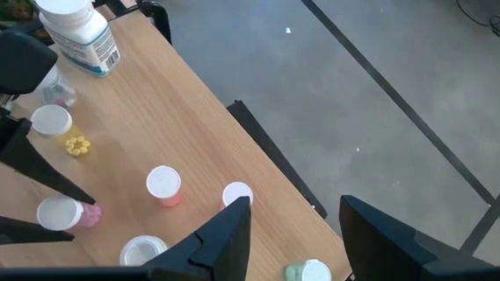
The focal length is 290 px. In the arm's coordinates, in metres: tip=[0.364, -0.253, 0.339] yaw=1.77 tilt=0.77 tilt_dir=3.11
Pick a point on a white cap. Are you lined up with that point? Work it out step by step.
White cap: at (59, 210)
Going straight down, the gripper lands at: (239, 249)
Error right in the image ~ -0.144 m
Error up in the image ~ 0.020 m
Image right, in the arm's axes = (cos(yaw), sin(yaw)) = (cos(1.77), sin(1.77)) = (-0.198, 0.980)
Image up, in the arm's axes = (-sin(yaw), cos(yaw)) = (-0.980, -0.198)
Move = error right * image right + error up * image up = -0.144 * (-0.198, 0.980) + 0.020 * (-0.980, -0.198) = (0.009, -0.145) m
Goal = tip + move = (0.364, -0.253) + (0.009, -0.145) = (0.373, -0.398) m
Distance to move = sqrt(0.009**2 + (-0.145)**2) = 0.145 m
Lined up (within 0.02 m)? 0.145 >= 0.02, so no
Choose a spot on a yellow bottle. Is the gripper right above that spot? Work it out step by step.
Yellow bottle: at (51, 118)
Going straight down, the gripper lands at: (239, 249)
Error right in the image ~ -0.164 m
Error up in the image ~ 0.090 m
Image right, in the arm's axes = (cos(yaw), sin(yaw)) = (cos(1.77), sin(1.77)) = (-0.198, 0.980)
Image up, in the arm's axes = (-sin(yaw), cos(yaw)) = (-0.980, -0.198)
Move = error right * image right + error up * image up = -0.164 * (-0.198, 0.980) + 0.090 * (-0.980, -0.198) = (-0.056, -0.179) m
Goal = tip + move = (0.364, -0.253) + (-0.056, -0.179) = (0.308, -0.432) m
Distance to move = sqrt((-0.056)**2 + (-0.179)**2) = 0.188 m
Lined up (within 0.02 m)? 0.188 >= 0.02, so no
